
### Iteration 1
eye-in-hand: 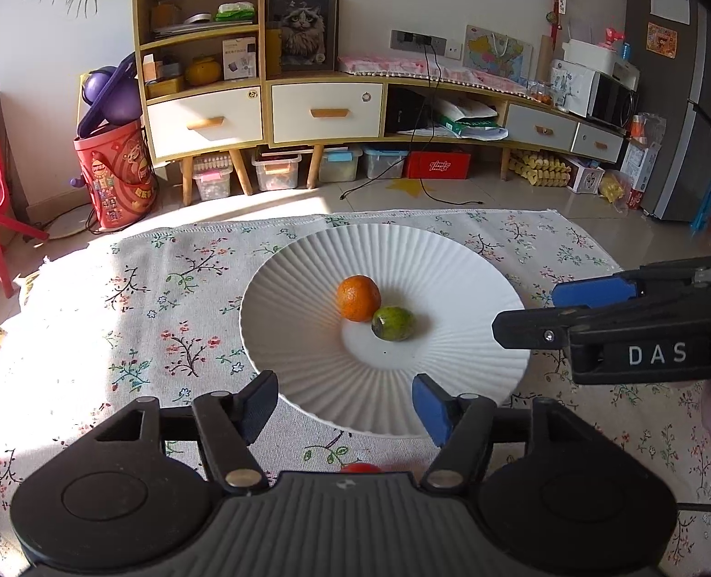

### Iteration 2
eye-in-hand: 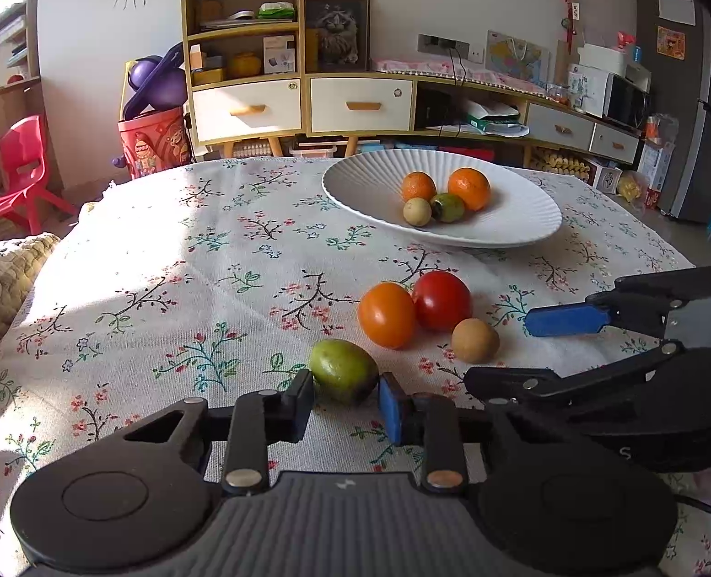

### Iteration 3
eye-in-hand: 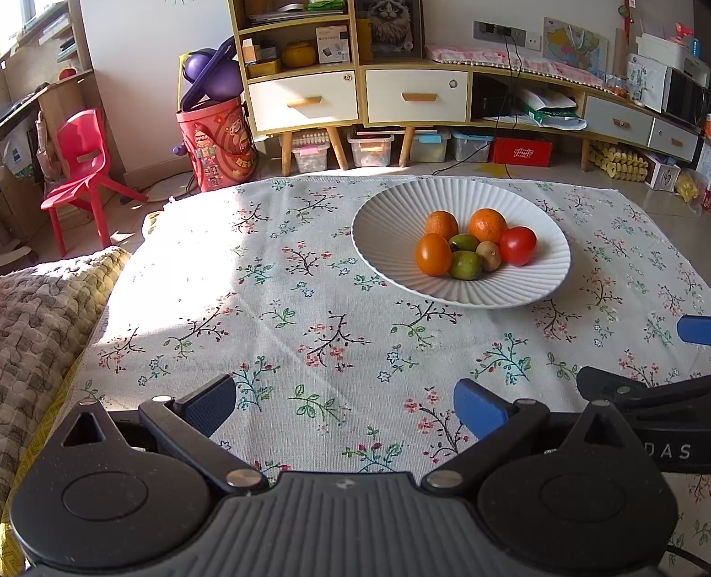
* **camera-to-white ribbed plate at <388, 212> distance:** 35.7 cm
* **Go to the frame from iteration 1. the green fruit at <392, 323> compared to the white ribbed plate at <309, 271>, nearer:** the green fruit
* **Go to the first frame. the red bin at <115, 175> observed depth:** 88.4 cm
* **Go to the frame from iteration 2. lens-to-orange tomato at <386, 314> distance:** 18.1 cm
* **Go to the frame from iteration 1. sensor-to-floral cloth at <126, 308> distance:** 27.0 cm
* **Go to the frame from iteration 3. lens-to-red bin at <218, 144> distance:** 110.7 cm
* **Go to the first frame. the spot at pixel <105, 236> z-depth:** 95.2 cm
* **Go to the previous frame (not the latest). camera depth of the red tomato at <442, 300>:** 18.8 cm
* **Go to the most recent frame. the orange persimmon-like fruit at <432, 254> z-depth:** 28.7 cm
